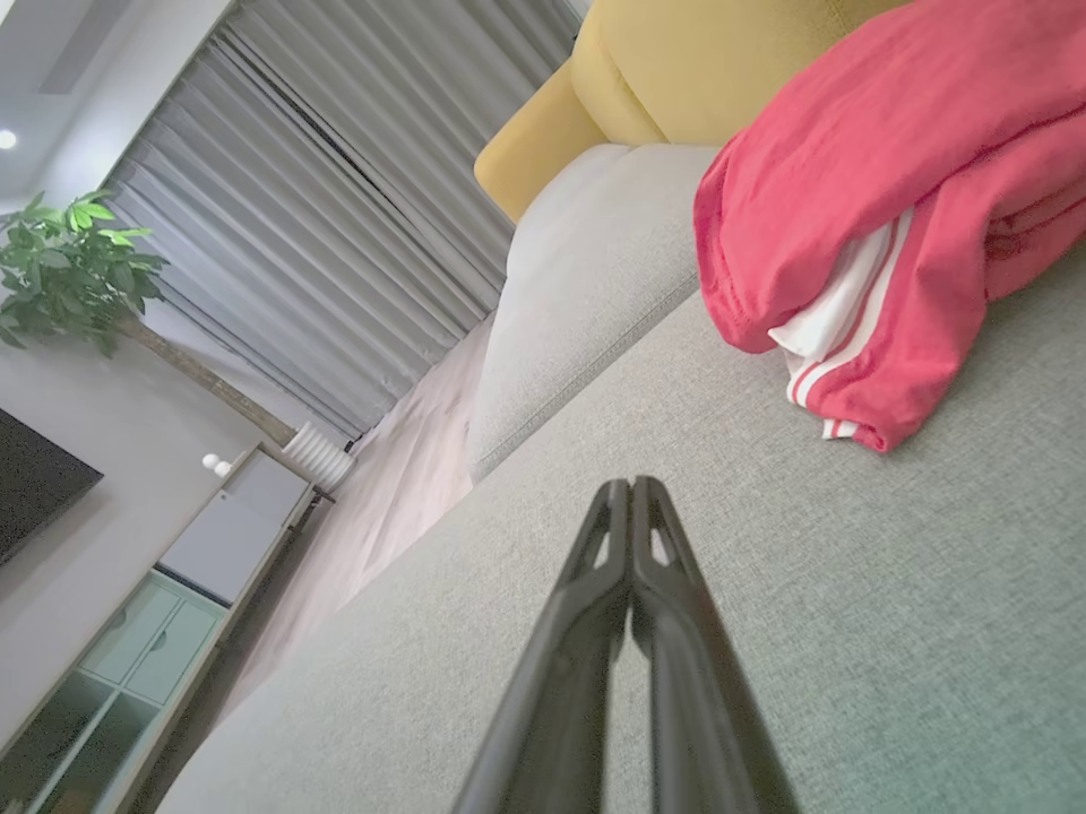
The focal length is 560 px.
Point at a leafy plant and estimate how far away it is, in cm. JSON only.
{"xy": [70, 266], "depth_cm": 246.2}
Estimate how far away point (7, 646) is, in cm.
176.2
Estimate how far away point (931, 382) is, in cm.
18.7
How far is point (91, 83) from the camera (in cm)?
275.8
